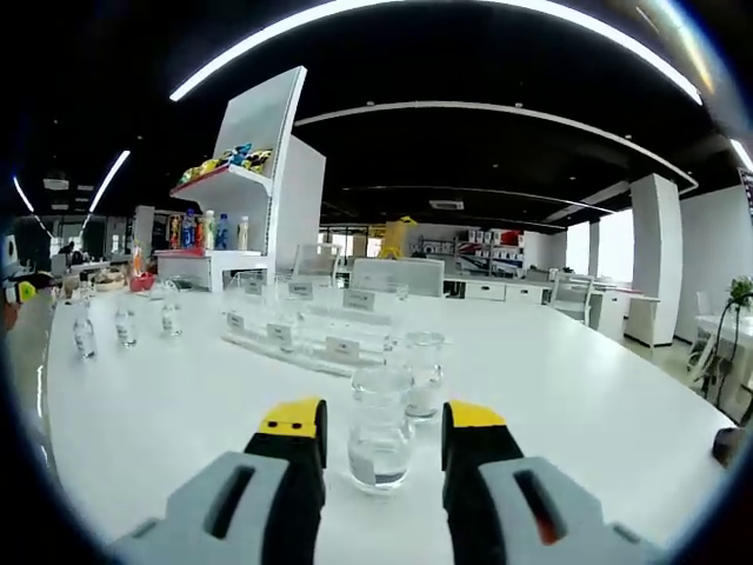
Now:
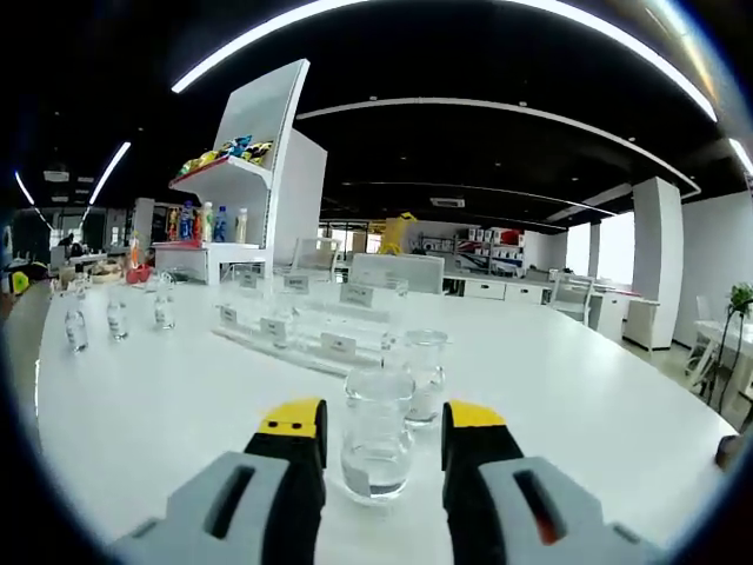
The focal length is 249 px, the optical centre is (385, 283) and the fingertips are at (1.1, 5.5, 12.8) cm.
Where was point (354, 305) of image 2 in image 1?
[357, 309]
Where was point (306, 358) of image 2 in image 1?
[312, 361]
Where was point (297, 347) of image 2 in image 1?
[303, 351]
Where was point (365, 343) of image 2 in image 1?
[368, 345]
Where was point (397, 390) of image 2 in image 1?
[398, 385]
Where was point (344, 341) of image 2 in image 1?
[348, 344]
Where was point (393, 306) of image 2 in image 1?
[394, 310]
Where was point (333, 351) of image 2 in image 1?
[338, 353]
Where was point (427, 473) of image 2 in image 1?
[427, 466]
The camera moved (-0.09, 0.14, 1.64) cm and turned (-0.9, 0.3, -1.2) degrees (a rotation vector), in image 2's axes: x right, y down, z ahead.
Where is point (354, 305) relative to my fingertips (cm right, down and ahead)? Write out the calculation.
In image 1: (357, 309)
Lens distortion: small
With the camera's turn undone = (357, 309) rotated by (0.9, -0.3, 1.2) degrees = (355, 304)
Shift in x = 355 - 354 = 1 px, too small to triangulate
Depth by eye ≈ 34.9 cm
Right of the camera = (x - centre x) * depth / focal length = (354 - 385) * 34.9 / 249 = -4.3 cm
Down from the camera = (y - centre y) * depth / focal length = (305 - 283) * 34.9 / 249 = 3.1 cm
Offset = (right, down, depth) - fingertips = (-4.3, 3.1, 34.9) - (1.1, 5.5, 12.8) = (-5.4, -2.4, 22.1) cm
Is that point where the fingertips would close? no
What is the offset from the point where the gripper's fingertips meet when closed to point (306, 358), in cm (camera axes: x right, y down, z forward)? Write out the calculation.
In image 1: (312, 361)
Lens distortion: small
With the camera's turn undone = (312, 361) rotated by (0.9, -0.3, 1.2) degrees = (309, 355)
Shift in x = 309 - 306 = 3 px, too small to triangulate
Depth by eye ≈ 32.1 cm
Right of the camera ≈ -10.9 cm
Down from the camera ≈ 10.4 cm
Offset = (right, down, depth) - fingertips = (-10.9, 10.4, 32.1) - (1.1, 5.5, 12.8) = (-12.0, 4.9, 19.3) cm
Is that point where the fingertips would close? no
